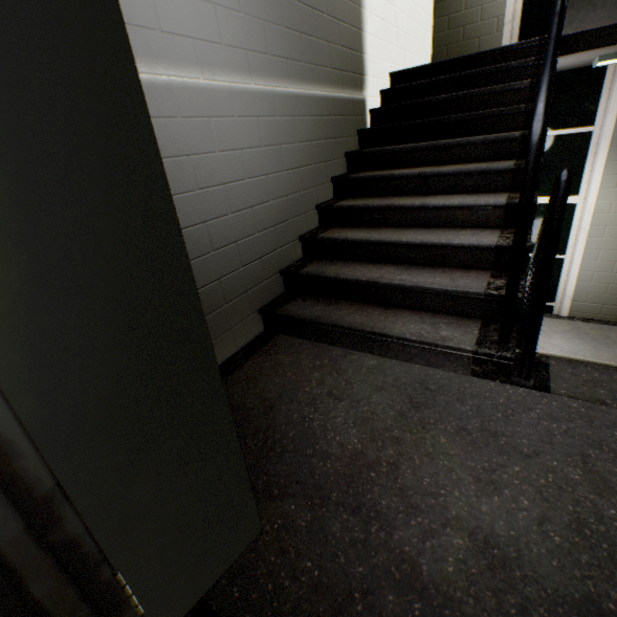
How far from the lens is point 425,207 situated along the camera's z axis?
2.31 meters

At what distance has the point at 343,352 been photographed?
80.0 inches

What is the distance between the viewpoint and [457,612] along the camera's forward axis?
90 cm

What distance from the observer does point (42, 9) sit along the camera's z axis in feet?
1.52

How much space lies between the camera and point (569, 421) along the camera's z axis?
1407mm

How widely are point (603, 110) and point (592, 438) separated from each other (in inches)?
197

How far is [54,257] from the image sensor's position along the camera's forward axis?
1.76 ft

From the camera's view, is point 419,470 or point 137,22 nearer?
point 419,470

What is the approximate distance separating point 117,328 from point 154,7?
1.57 meters

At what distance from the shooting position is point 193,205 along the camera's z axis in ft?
5.67

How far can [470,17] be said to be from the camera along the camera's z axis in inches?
175

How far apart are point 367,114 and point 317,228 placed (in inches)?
58.7

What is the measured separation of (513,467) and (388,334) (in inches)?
31.6

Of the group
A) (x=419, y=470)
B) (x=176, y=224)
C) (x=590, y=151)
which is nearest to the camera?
(x=176, y=224)

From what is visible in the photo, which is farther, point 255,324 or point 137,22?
point 255,324

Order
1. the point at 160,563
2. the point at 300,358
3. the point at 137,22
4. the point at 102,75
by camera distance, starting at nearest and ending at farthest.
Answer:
the point at 102,75 → the point at 160,563 → the point at 137,22 → the point at 300,358

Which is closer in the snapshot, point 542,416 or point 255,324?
point 542,416

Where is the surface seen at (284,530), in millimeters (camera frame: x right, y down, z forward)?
(-82, 743, 1125)

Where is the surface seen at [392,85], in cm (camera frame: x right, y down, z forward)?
(92, -245, 368)

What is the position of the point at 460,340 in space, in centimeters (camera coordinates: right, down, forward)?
(76, 16, 170)

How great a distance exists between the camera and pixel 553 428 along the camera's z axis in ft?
4.54

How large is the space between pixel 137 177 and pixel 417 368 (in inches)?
63.6

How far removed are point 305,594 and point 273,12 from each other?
284 centimetres
